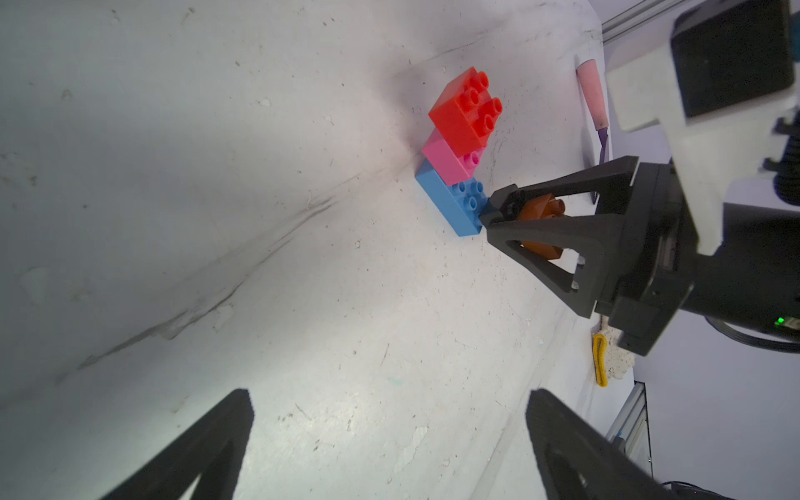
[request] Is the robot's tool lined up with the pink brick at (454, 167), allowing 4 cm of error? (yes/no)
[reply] no
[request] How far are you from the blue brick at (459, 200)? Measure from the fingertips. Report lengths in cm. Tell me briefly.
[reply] approx 14.4 cm
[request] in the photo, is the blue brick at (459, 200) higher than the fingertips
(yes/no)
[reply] Yes.
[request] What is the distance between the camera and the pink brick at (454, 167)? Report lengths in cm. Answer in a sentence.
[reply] That's 17.8 cm.
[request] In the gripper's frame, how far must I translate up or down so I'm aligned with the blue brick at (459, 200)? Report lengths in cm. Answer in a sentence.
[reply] Go 2.4 cm up.
